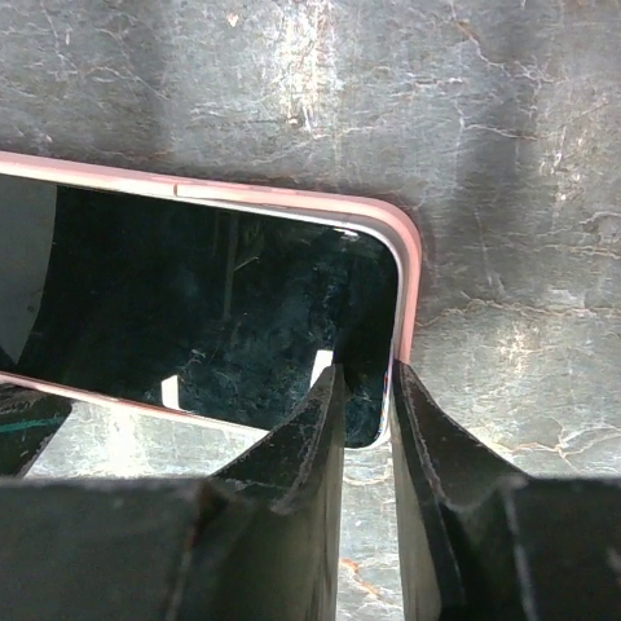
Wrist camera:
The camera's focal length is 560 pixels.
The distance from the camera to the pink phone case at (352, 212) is 13.9 cm.
